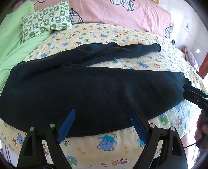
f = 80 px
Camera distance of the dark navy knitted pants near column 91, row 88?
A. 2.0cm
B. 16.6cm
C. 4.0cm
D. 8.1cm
B.
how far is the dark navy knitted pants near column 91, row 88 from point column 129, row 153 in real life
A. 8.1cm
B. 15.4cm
B.
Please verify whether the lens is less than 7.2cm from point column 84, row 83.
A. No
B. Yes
A.
